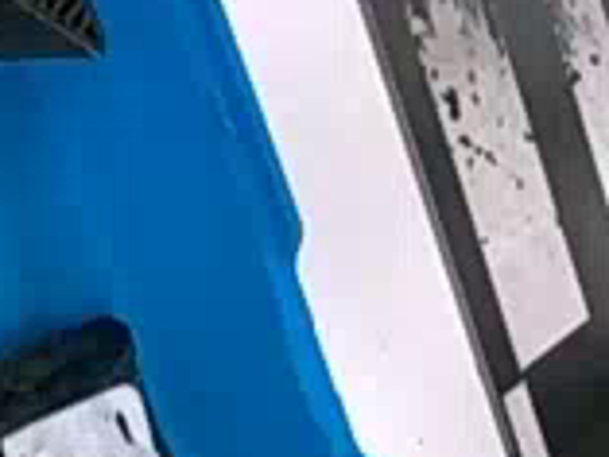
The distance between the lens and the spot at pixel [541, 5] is 236 cm.
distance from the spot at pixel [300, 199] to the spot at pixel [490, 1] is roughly 190 cm
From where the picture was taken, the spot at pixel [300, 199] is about 40 cm away.
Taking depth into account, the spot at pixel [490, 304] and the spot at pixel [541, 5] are 98 cm apart.
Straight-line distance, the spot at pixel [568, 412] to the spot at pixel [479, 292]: 44 cm.
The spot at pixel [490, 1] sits 216 cm from the camera.
